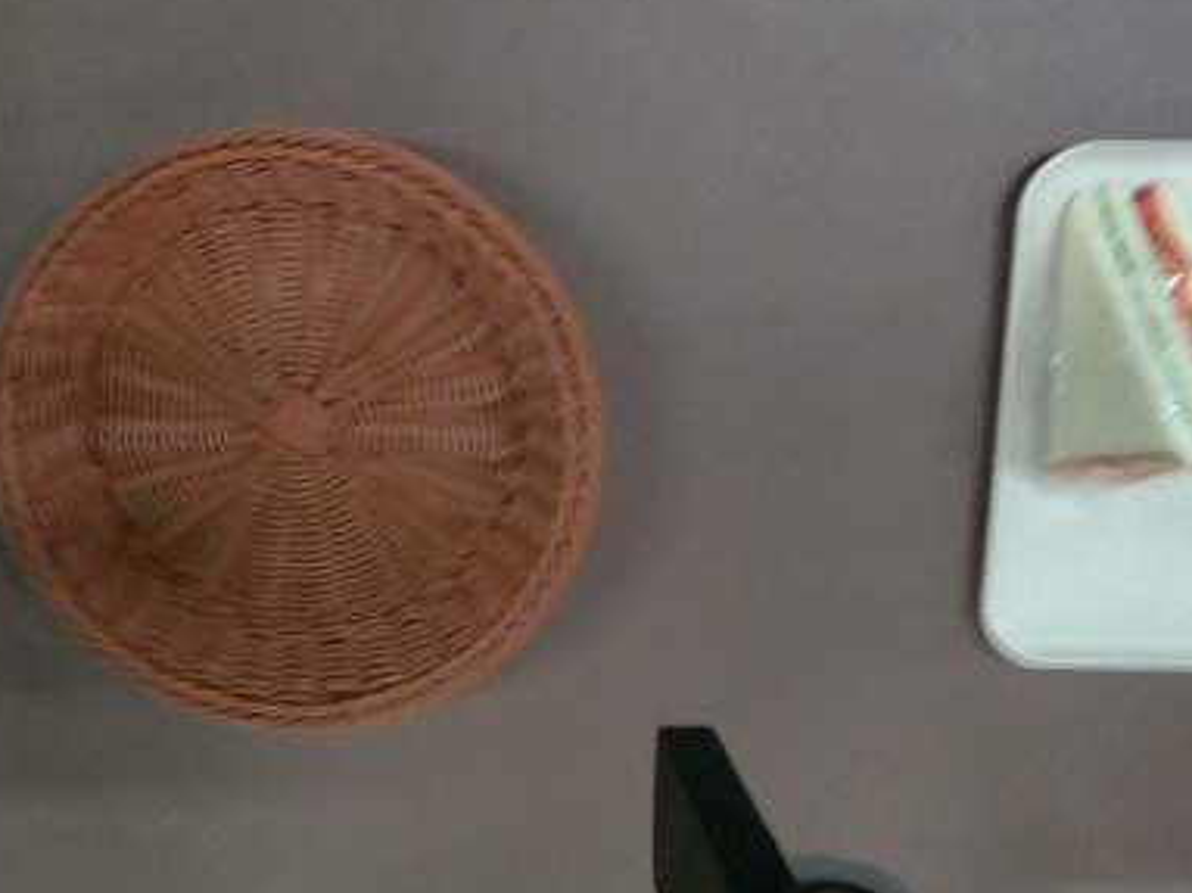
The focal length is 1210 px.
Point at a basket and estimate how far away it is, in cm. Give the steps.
Location: (297, 412)
Endpoints: (76, 210), (514, 648)
Size in pixels = √((514 - 76)² + (648 - 210)²) = 619 px
True size ≈ 29.5 cm
Distance from the camera = focal length · true size / size in pixels = 1210 · 29.5 / 619 = 57.7 cm
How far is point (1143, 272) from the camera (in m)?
0.580
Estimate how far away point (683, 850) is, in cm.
13.3
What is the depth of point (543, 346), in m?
0.574
